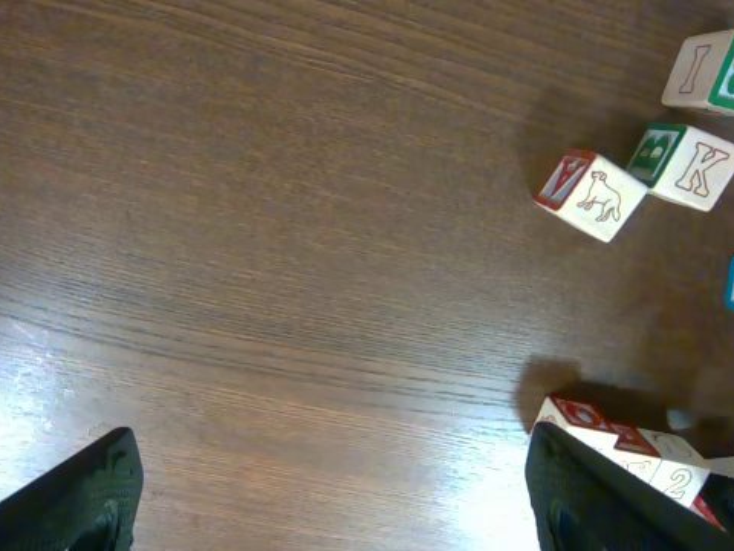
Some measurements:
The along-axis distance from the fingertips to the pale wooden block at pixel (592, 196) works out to 14 cm.
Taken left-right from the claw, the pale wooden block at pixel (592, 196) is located 11 cm to the right.
